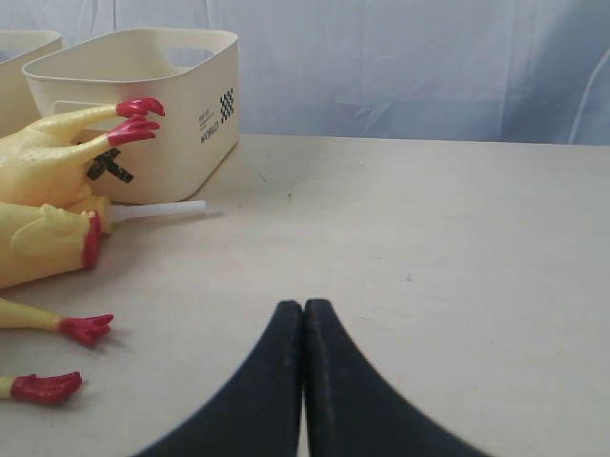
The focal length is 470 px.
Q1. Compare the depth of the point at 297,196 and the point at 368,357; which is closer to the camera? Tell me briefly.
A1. Should be the point at 368,357.

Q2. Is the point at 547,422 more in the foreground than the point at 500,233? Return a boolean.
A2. True

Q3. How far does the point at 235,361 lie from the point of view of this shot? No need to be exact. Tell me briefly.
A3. Roughly 34 centimeters.

